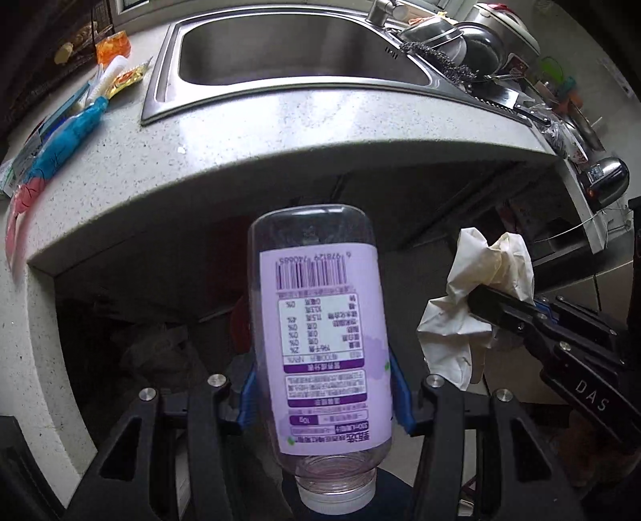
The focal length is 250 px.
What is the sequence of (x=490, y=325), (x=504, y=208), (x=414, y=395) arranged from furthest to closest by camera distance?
(x=504, y=208), (x=490, y=325), (x=414, y=395)

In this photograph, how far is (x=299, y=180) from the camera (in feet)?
0.622

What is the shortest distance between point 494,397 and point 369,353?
2.00 inches

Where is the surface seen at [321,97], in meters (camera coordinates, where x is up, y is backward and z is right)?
(0.152, -0.179, -0.002)

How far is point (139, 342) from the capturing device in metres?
0.454

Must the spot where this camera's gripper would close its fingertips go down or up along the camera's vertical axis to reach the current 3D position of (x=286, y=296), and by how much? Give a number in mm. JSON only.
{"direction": "up", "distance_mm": 25}

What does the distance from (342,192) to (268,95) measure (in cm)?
16.9

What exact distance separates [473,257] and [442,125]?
192 millimetres

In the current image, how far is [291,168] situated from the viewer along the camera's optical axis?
0.173 meters

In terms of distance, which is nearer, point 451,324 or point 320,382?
point 320,382

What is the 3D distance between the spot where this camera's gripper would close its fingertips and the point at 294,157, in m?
0.120

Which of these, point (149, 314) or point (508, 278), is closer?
point (508, 278)

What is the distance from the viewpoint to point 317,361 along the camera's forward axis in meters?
0.077

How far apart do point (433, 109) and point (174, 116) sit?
264 millimetres

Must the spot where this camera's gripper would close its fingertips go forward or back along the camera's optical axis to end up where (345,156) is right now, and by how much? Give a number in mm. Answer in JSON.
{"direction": "forward", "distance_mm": 53}

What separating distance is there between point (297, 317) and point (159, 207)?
13.9 centimetres

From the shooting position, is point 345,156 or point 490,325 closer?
point 490,325

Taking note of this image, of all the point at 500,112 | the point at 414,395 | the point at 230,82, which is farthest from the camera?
the point at 230,82

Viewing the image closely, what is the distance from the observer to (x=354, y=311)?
0.268ft

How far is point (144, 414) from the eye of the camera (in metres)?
0.053

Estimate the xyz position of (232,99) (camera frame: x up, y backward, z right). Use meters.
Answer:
(0.141, -0.160, -0.076)

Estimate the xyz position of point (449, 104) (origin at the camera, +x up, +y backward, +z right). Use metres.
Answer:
(0.214, -0.236, 0.165)

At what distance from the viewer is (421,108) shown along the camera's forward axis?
210 mm

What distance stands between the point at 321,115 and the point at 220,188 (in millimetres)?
98

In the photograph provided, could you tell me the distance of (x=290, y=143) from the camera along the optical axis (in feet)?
0.507

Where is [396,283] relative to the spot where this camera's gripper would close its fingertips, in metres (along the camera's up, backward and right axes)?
(-0.032, -0.849, 0.302)

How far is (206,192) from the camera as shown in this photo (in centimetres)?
15.5
